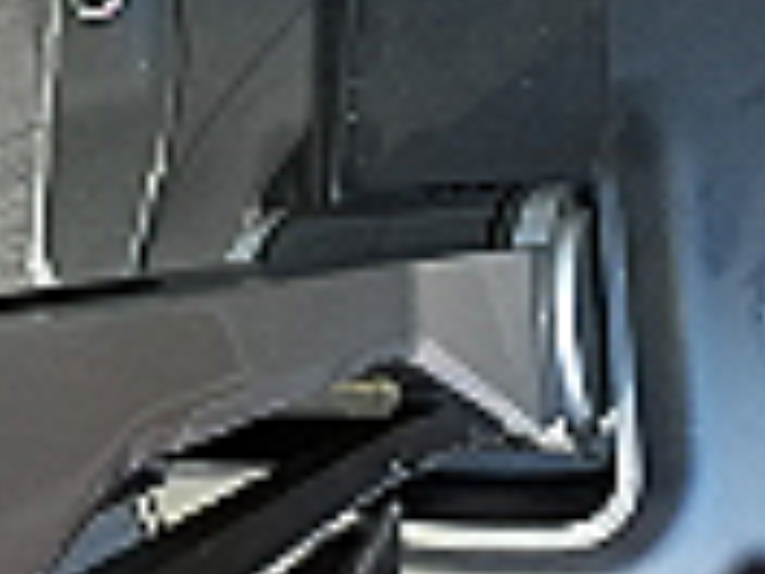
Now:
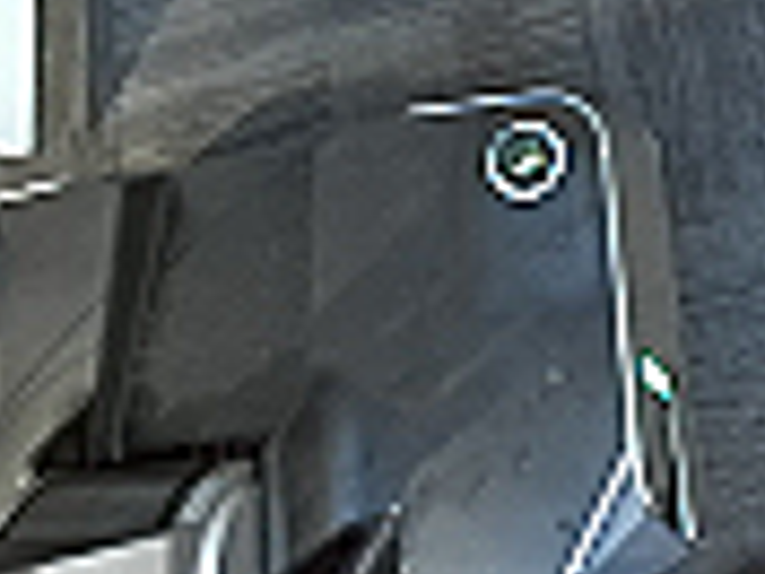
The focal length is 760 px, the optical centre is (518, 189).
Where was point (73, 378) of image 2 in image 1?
[279, 108]
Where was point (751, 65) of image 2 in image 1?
out of view
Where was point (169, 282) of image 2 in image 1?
[380, 0]
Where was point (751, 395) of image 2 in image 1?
out of view
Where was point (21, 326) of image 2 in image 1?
[199, 50]
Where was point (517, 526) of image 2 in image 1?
out of view
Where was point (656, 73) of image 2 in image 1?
out of view
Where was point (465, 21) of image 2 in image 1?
out of view
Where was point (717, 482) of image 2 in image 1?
out of view
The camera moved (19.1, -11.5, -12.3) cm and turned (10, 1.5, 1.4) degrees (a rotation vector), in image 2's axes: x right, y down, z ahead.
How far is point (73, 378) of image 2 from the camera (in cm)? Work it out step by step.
In image 1: (279, 108)
Lens distortion: small
Without the rotation = (279, 108) rotated by (-10, -1.5, -1.4) degrees = (257, 247)
Disparity in x = 257 - 73 = 184 px
Pixels from centre = 257 - 518 = -261 px
Depth = (focal length * move right - pixels from centre * move ahead) / disparity = (760 * 19.1 - (-261) * (-12.3)) / 184 = (14516 - 3210.3) / 184 = 11305.7 / 184 = 61.4 cm
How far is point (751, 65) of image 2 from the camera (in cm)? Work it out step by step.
In image 1: out of view, so can't triangulate
Depth ≈ 78.2 cm
